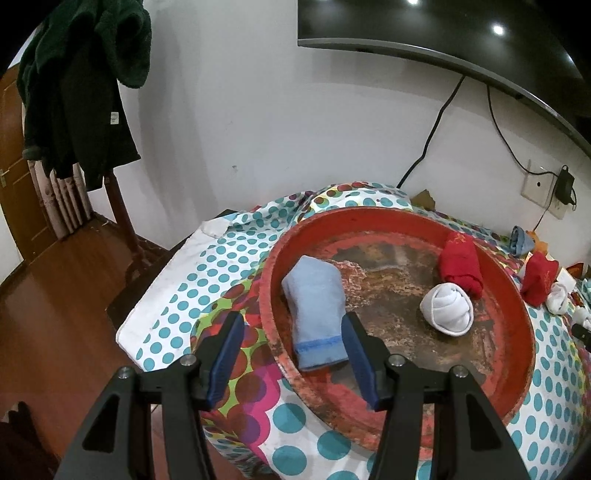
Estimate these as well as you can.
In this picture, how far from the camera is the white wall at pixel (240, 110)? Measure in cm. around 50.0 centimeters
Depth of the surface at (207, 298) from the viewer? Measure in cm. around 41.8 centimeters
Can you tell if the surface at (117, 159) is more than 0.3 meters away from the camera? yep
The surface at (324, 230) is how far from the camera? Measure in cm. around 30.5 centimeters
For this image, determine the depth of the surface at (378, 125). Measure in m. around 0.390 meters
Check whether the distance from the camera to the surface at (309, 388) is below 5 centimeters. nope
